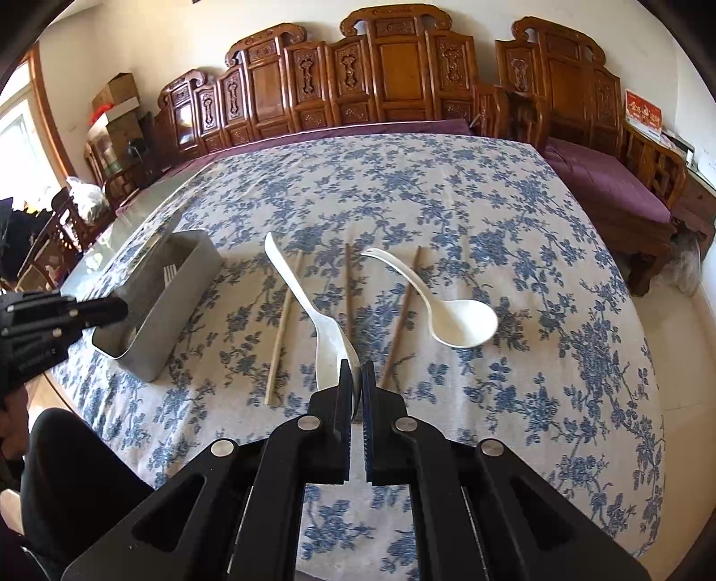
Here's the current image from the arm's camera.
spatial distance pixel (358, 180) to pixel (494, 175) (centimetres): 24.5
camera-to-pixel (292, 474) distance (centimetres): 5.5
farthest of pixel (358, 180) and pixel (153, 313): pixel (358, 180)
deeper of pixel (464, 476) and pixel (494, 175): pixel (494, 175)
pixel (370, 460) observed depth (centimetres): 6.7
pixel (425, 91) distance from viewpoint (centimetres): 94.9
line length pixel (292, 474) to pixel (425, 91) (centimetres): 137.4
